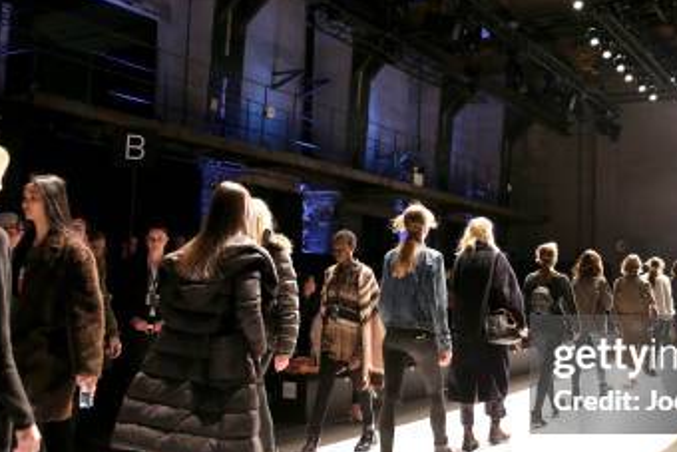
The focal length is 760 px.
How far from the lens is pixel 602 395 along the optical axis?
750 cm

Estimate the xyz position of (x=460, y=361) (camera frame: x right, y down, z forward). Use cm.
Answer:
(83, 91, 505)

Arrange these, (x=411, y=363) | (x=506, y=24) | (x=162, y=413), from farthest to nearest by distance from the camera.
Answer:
(x=506, y=24) > (x=411, y=363) > (x=162, y=413)

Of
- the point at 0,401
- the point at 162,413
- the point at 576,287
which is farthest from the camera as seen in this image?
the point at 576,287

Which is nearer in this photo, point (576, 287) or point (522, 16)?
point (576, 287)

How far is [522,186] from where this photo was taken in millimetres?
20946

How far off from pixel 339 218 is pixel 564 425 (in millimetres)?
9421

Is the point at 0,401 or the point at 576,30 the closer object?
the point at 0,401

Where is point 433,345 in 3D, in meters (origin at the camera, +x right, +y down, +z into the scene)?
(0.54, 0.68, 4.28)

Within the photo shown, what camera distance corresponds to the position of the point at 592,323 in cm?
719

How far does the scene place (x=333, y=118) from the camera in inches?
601

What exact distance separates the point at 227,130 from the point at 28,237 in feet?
31.4

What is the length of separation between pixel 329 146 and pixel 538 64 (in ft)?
14.9

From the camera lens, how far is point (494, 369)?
5040 millimetres

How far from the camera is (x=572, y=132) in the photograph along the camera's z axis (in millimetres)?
20578

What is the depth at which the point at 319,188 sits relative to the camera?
14.9m

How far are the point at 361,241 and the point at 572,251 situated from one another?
7.14 metres

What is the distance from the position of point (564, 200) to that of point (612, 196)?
4.19 ft

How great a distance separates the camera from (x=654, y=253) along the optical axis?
18775 mm

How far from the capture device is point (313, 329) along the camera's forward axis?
20.0 ft

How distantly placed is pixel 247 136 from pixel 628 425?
8.84m

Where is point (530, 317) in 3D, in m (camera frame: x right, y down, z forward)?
(1.58, 0.75, 6.13)

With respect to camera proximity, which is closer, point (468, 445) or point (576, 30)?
point (468, 445)
